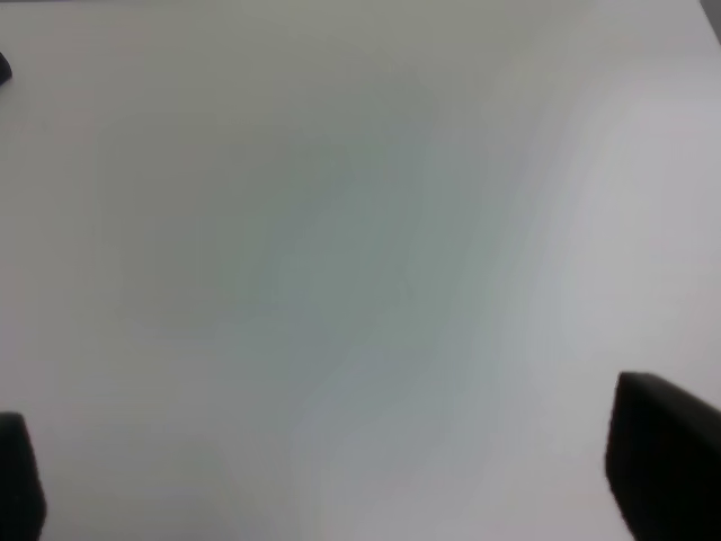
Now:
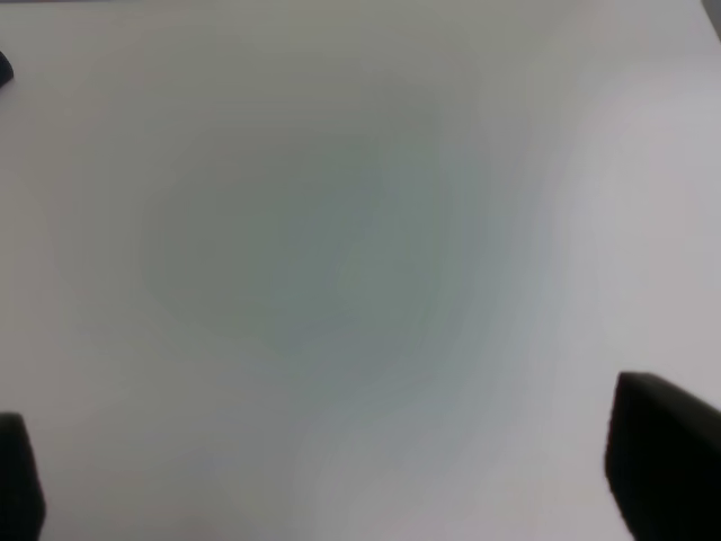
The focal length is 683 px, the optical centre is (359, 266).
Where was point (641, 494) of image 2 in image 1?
on the gripper
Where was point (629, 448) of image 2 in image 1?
on the gripper
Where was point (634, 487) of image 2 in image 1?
on the gripper
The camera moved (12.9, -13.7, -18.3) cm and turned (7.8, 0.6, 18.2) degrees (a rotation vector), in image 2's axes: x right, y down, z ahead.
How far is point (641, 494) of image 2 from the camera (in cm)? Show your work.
Match in image 1: it moves with the camera, so can't triangulate
Depth by eye ~ 10.3 cm
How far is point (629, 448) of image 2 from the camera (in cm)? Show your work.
Match in image 1: it moves with the camera, so can't triangulate
Depth by eye ~ 10.6 cm
